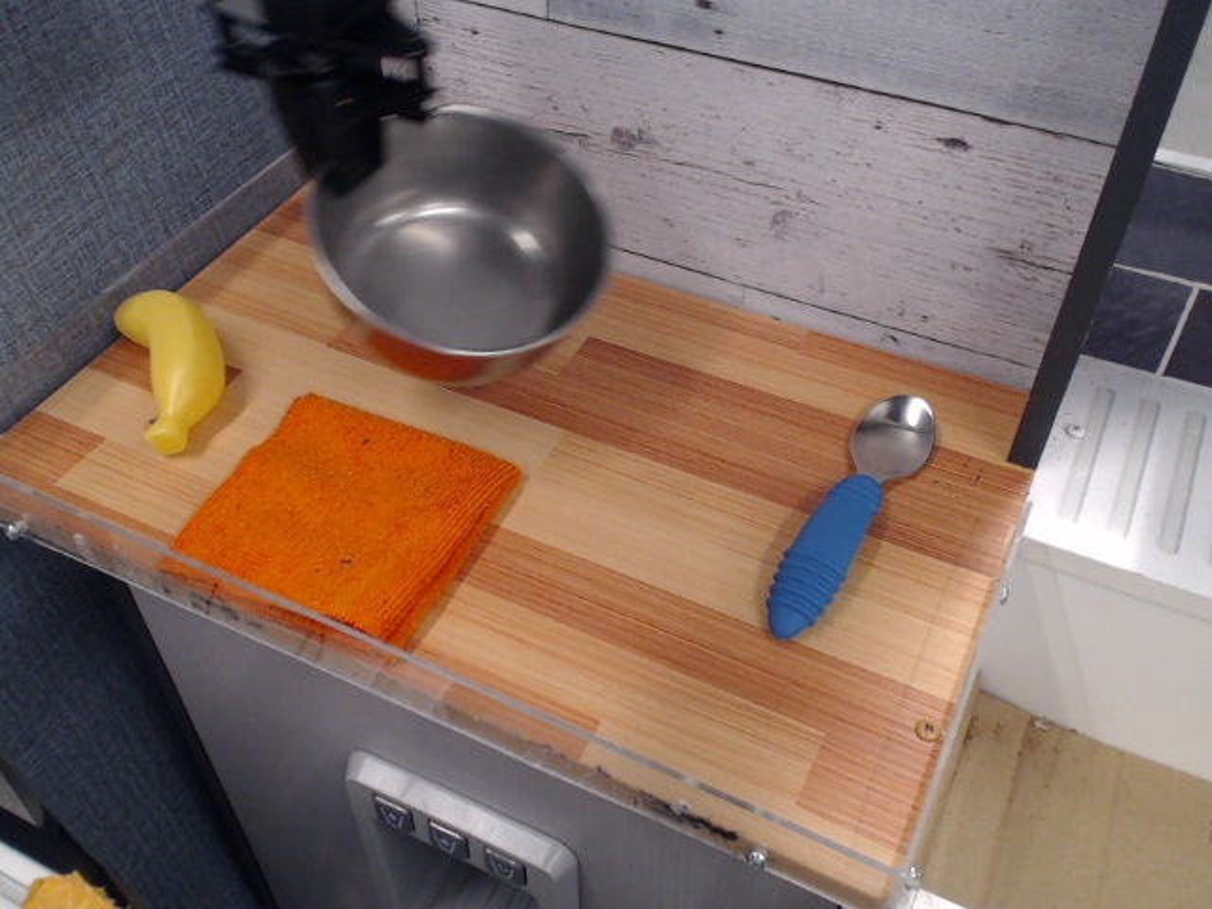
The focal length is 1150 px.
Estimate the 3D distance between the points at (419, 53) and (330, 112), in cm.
4.6
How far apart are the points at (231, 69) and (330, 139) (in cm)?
5.6
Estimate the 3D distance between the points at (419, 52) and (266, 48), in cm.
8.4
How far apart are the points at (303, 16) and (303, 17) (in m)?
0.001
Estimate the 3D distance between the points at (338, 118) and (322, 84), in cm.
1.3
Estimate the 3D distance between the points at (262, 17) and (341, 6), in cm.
3.0
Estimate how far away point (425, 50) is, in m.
0.40
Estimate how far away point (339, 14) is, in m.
0.41
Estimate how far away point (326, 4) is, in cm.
40.1
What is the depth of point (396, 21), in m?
0.41
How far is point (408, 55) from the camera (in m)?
0.40
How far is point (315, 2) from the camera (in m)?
0.40
